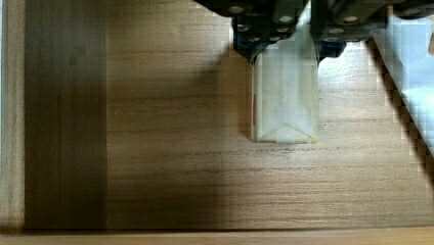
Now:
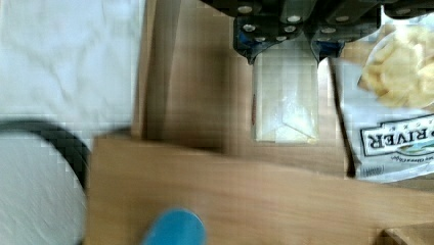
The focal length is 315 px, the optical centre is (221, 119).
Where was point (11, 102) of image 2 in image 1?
out of view
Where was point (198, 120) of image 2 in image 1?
[166, 167]
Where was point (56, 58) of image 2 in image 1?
out of view
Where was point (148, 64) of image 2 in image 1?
[24, 56]
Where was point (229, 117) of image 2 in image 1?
[220, 151]
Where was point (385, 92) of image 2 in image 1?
out of view
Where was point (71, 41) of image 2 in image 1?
out of view
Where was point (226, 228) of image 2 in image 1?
out of view
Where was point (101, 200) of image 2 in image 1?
out of view
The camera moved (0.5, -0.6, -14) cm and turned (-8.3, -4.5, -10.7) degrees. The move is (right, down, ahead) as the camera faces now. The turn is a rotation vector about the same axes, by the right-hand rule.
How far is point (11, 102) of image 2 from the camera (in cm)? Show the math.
Same point in image 1: out of view, so can't triangulate
Depth by eye ≈ 37.3 cm
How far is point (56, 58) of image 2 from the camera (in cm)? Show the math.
Same point in image 1: out of view, so can't triangulate
Depth by eye ≈ 36.9 cm
